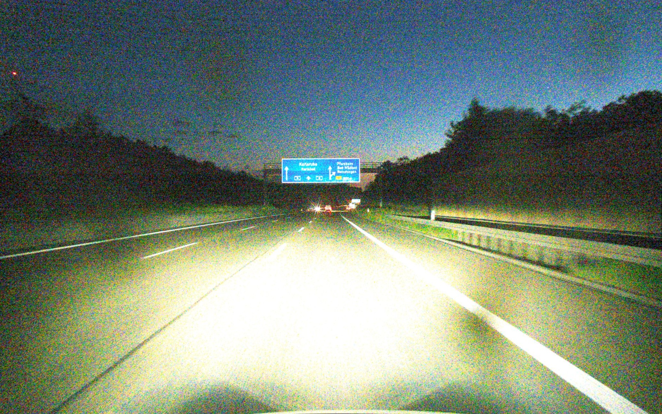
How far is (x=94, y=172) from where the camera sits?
260 feet

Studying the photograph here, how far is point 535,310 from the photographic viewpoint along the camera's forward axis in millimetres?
8490

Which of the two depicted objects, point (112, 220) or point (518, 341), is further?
point (112, 220)

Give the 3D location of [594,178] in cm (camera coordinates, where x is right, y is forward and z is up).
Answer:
(754, 1627, 69)

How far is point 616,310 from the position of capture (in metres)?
8.47

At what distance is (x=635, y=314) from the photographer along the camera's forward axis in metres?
8.18

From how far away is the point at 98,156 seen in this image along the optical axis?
77.3m

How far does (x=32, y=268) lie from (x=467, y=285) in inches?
390

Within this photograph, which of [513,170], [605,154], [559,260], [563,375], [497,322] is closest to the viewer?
[563,375]

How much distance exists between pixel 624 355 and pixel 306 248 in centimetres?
1445

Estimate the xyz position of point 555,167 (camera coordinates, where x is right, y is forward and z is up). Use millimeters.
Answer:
(7447, 18890, 1154)

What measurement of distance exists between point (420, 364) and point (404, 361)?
163mm

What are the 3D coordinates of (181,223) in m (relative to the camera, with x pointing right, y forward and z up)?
(-10.50, 37.78, -1.25)

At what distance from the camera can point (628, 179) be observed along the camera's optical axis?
14.4m

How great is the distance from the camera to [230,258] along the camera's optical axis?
15880 millimetres

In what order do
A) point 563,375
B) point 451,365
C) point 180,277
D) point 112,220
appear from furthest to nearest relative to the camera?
1. point 112,220
2. point 180,277
3. point 451,365
4. point 563,375

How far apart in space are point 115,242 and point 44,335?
1645cm

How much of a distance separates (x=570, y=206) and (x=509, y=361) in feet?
44.3

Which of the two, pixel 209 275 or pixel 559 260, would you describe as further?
pixel 559 260

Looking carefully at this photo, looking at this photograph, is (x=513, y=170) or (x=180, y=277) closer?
(x=180, y=277)

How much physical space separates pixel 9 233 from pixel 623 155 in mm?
18159

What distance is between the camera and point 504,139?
156ft

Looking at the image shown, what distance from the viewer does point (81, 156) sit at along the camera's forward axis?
3136 inches
